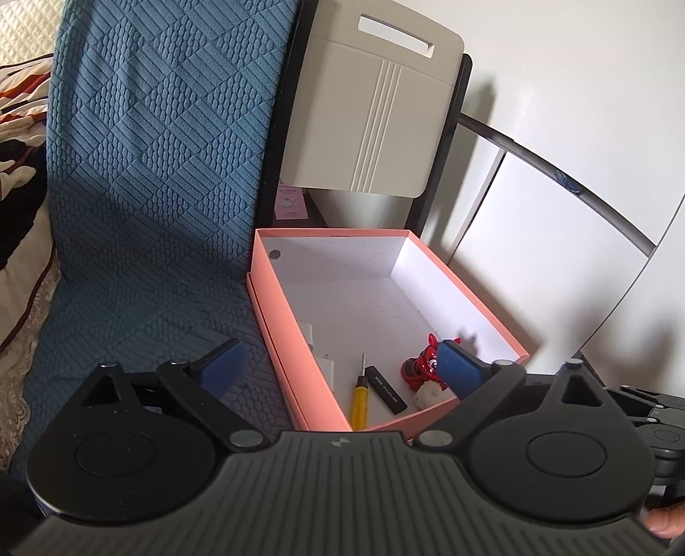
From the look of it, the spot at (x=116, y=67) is 26.2 centimetres from the camera.
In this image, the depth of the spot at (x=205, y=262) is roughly 46.7 centimetres.
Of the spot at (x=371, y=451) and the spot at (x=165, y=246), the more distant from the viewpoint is the spot at (x=165, y=246).
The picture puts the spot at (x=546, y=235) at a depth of 47.9 centimetres.
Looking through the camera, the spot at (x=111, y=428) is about 5.3 centimetres away.
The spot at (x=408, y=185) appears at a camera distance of 55.2 centimetres.
